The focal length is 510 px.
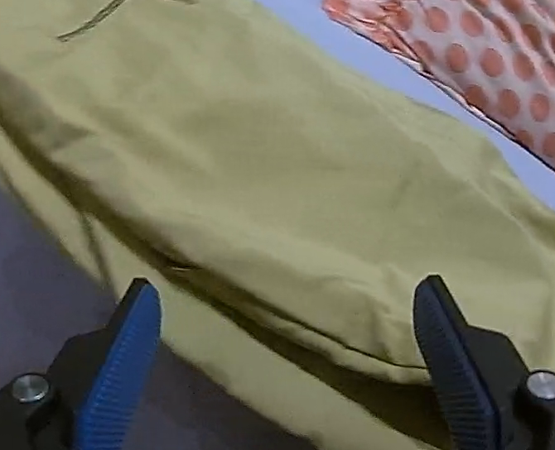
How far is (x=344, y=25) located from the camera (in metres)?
0.44

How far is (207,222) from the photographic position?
15.8cm

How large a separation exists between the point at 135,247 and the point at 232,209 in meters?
0.04

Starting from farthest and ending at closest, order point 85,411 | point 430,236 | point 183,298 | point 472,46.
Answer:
point 472,46, point 430,236, point 183,298, point 85,411

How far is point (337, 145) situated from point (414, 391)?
10.8 cm

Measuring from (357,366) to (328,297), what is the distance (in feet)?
0.08

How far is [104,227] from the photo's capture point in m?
0.15

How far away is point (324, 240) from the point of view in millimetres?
186

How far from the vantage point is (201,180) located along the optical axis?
0.17 metres

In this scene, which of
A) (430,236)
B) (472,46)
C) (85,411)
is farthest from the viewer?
(472,46)

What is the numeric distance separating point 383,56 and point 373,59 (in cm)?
3.1

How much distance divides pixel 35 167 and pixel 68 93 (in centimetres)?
2.9

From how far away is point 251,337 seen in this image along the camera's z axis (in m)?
0.16

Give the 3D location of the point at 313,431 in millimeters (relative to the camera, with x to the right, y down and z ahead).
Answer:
(11, 66, 153)

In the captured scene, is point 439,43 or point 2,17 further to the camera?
point 439,43

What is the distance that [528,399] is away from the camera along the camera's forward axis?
0.07 meters

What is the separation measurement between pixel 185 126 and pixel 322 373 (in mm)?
99

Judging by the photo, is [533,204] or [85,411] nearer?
[85,411]

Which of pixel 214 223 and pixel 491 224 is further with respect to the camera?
pixel 491 224

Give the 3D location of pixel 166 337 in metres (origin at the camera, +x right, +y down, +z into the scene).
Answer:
(-0.033, 0.034, 0.148)

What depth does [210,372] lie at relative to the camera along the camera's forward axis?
5.90 inches

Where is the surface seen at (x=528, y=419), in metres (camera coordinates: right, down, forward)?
(0.039, 0.032, 0.070)

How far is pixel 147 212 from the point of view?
0.15m
